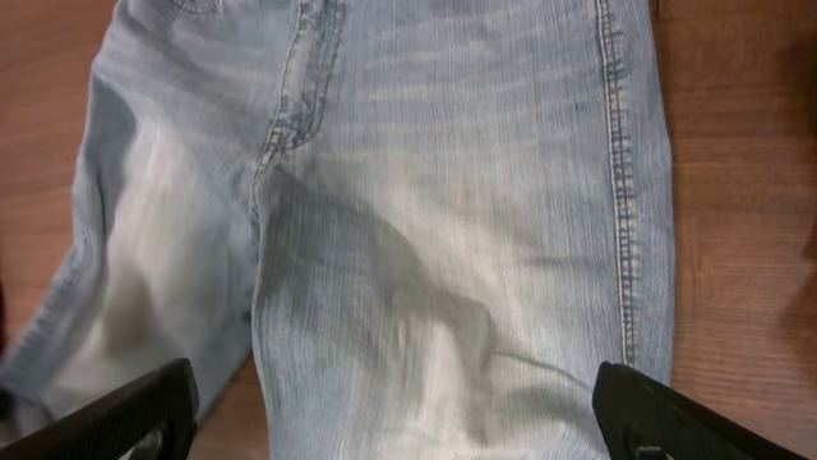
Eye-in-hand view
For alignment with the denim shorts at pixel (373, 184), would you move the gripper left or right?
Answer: Left
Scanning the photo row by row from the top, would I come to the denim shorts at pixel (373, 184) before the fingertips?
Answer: Yes
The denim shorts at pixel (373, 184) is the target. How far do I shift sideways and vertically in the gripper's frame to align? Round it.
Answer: Left: 2 cm, then down: 2 cm
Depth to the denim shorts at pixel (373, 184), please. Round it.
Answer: 29 cm
